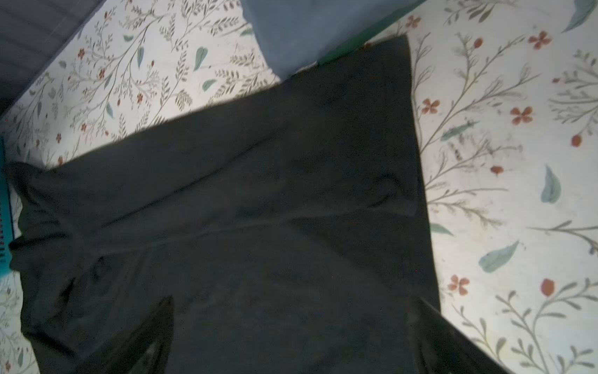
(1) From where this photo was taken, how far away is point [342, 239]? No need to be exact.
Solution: 22 cm.
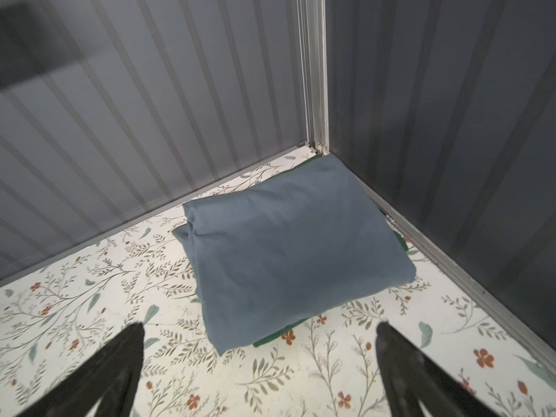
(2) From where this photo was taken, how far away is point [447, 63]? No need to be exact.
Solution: 26 cm.
